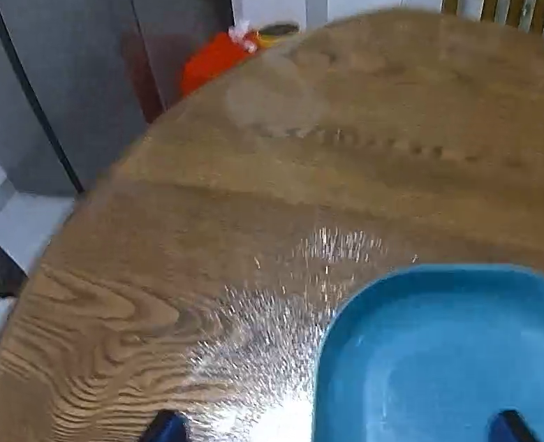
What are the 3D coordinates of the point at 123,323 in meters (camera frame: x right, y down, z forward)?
(-0.078, 0.049, 0.207)

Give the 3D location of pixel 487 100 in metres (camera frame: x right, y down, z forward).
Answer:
(0.165, -0.103, 0.301)

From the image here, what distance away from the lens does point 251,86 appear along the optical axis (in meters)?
0.336

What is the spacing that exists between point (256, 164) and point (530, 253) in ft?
0.565

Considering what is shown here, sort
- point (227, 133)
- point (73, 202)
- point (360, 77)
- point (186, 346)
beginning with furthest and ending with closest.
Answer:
point (73, 202)
point (360, 77)
point (227, 133)
point (186, 346)

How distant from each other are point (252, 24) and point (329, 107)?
107.8cm

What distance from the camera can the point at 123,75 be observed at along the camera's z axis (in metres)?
0.964

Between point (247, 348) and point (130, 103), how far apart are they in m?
0.984

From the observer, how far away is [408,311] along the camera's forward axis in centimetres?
17.3

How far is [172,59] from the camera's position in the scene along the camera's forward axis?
1099 millimetres

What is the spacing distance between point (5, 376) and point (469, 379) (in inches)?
9.49

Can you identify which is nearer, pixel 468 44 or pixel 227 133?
pixel 227 133

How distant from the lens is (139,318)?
0.208m

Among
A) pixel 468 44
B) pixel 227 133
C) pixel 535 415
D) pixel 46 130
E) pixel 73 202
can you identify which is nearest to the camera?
pixel 535 415

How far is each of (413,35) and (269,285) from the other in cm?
30.7

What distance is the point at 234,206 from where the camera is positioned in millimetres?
249

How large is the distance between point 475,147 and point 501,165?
22 mm

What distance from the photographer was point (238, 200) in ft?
0.828

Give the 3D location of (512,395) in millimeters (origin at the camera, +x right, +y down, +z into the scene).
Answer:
(103, 73, 151)

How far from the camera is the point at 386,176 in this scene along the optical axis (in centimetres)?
25.2

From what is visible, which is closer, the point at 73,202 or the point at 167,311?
the point at 167,311

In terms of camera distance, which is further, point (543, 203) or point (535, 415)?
point (543, 203)

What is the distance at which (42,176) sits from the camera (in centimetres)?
141.1
